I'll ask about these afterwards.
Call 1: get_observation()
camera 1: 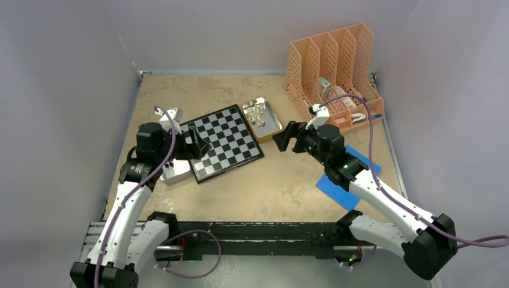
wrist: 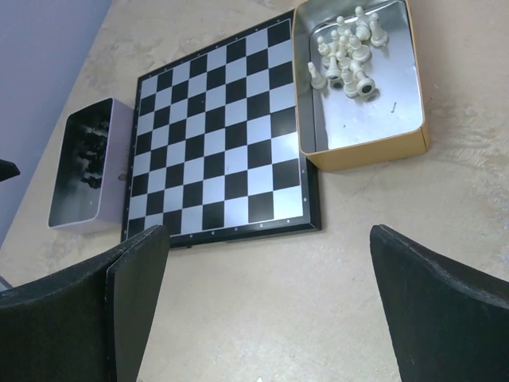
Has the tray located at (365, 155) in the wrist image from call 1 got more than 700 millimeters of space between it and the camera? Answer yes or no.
no
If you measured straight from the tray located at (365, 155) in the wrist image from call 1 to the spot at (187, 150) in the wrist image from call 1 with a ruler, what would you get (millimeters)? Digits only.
234
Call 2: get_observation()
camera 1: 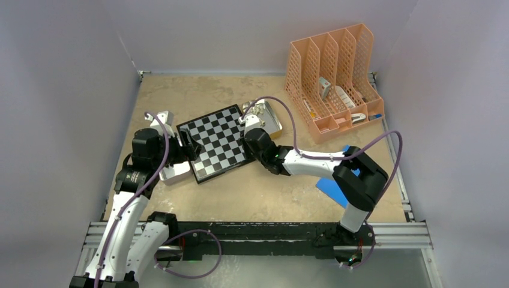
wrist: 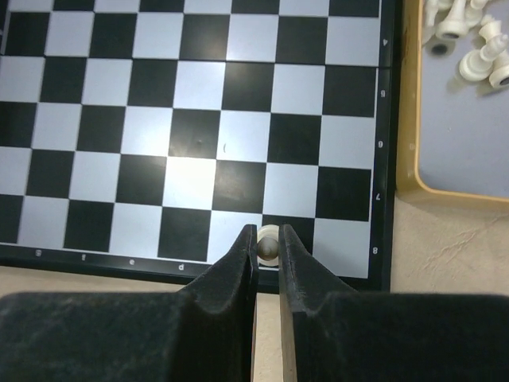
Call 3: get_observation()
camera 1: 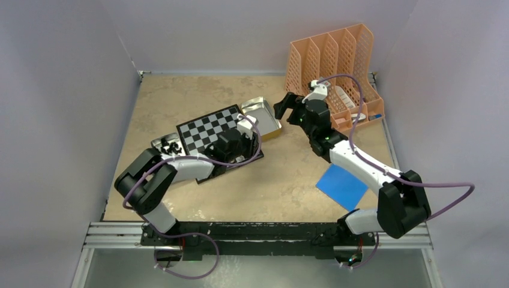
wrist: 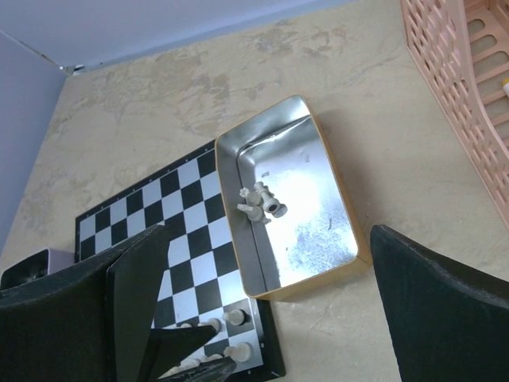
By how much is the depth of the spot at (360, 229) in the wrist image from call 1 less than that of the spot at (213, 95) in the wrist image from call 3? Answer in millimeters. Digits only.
170
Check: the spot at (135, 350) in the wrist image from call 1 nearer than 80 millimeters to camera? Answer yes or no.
no
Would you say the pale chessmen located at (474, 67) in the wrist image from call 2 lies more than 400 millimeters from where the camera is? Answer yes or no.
no
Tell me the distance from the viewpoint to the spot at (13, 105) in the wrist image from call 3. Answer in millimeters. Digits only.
692
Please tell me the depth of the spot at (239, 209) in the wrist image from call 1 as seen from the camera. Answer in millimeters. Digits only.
389
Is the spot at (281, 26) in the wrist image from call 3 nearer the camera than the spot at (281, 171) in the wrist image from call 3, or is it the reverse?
spot at (281, 171) in the wrist image from call 3
